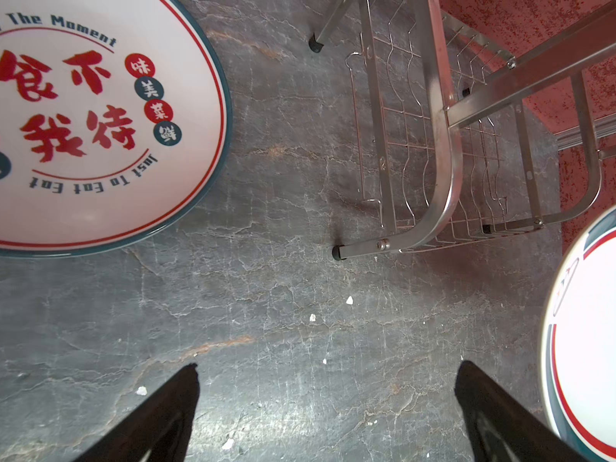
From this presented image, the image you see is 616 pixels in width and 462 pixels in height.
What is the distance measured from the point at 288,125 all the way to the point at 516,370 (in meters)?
0.530

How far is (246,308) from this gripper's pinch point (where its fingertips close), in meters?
0.155

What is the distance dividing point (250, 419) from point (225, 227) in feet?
0.512

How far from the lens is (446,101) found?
0.509 ft

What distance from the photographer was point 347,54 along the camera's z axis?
12.86 inches

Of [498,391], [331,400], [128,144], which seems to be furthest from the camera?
[331,400]

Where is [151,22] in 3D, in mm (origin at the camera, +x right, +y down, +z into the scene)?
(-119, -150, 207)

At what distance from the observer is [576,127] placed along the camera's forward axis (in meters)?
0.628

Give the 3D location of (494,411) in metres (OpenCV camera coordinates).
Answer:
(0.054, 0.048, 0.071)

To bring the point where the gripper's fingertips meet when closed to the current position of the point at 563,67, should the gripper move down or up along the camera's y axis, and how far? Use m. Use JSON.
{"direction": "up", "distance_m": 0.120}

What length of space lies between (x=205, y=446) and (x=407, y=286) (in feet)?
0.844

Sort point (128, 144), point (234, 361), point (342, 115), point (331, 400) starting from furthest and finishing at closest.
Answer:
point (342, 115)
point (331, 400)
point (234, 361)
point (128, 144)

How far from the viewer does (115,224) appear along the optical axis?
0.179m

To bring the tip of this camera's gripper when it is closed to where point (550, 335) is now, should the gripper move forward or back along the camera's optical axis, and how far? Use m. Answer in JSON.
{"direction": "forward", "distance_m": 0.054}

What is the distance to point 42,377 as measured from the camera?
0.178 meters

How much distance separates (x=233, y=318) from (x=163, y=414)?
156 millimetres

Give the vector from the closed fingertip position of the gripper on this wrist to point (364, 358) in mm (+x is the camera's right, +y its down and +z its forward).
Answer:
(56, 83, 192)

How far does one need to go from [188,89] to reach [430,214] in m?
0.207

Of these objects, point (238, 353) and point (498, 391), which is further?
point (238, 353)

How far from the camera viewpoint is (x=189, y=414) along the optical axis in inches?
3.66

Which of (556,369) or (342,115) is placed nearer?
(556,369)

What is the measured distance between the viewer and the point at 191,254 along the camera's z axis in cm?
22.3

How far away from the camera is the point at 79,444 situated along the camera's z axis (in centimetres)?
18.1

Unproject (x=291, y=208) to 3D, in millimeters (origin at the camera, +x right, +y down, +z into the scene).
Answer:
(-16, -21, 267)

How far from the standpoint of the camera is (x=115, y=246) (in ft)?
0.566

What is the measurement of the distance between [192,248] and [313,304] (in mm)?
123

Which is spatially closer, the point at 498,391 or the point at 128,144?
the point at 498,391
